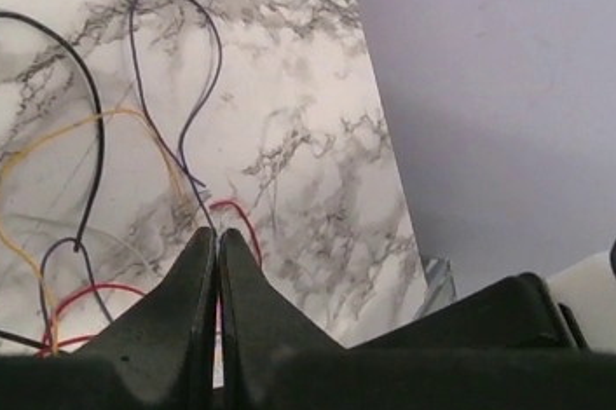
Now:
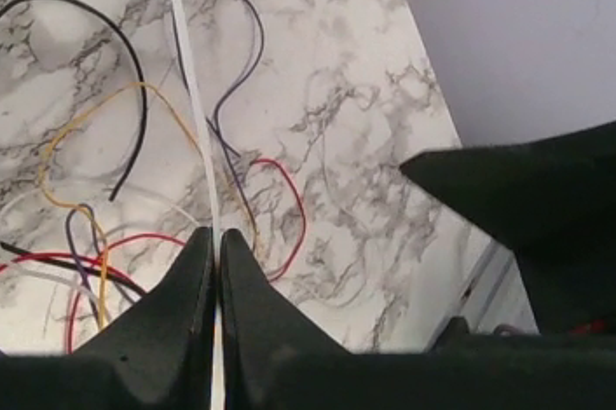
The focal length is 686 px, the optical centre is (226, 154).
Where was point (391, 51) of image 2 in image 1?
[349, 98]
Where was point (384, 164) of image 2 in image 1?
[332, 216]
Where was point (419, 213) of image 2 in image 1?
[360, 269]
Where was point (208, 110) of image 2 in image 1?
[165, 144]
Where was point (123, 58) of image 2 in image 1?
[77, 78]
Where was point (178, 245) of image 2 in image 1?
[114, 290]
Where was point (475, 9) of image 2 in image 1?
[432, 65]
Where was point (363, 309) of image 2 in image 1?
hidden
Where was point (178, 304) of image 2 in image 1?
on the gripper
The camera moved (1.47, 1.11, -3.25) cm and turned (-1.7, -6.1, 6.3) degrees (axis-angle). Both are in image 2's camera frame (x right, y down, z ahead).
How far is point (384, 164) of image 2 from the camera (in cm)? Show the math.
In image 1: (332, 216)
Lens distortion: small
With the camera's turn undone = (332, 216) rotated by (1.7, 6.1, -6.3) degrees = (413, 180)
Disparity in x = 413 - 384 = 29 px
Pixels from centre = 413 - 226 = 187 px
Depth = (focal length · move right - pixels from centre · move ahead) / disparity = (686 · 1.47 - 187 · (-3.25)) / 29 = (1008.42 - (-607.75)) / 29 = 1616.17 / 29 = 55.7 cm
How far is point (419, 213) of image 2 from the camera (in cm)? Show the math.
In image 1: (360, 269)
Lens distortion: small
With the camera's turn undone = (360, 269) rotated by (1.7, 6.1, -6.3) degrees = (448, 231)
Disparity in x = 448 - 419 = 29 px
Pixels from centre = 448 - 226 = 222 px
Depth = (focal length · move right - pixels from centre · move ahead) / disparity = (686 · 1.47 - 222 · (-3.25)) / 29 = (1008.42 - (-721.5)) / 29 = 1729.92 / 29 = 59.7 cm
